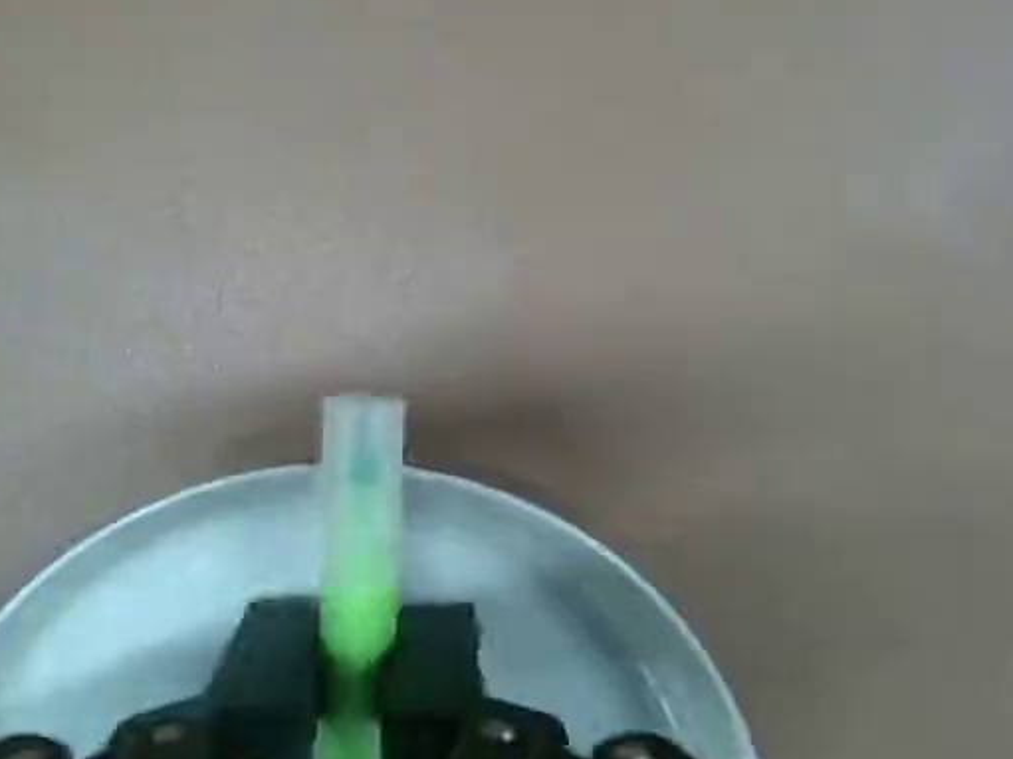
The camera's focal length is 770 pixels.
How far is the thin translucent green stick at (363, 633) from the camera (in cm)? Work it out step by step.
Actual size ≈ 1.4 cm
Opposite edges: (317, 632), (394, 635)
Apparent size = √((394 - 317)² + (635 - 632)²) = 77 px
Distance = focal length · actual size / apparent size = 770 · 1.4 / 77 = 14.0 cm
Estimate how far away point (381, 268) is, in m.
0.18
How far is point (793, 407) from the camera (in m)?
0.18
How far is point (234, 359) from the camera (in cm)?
17.4
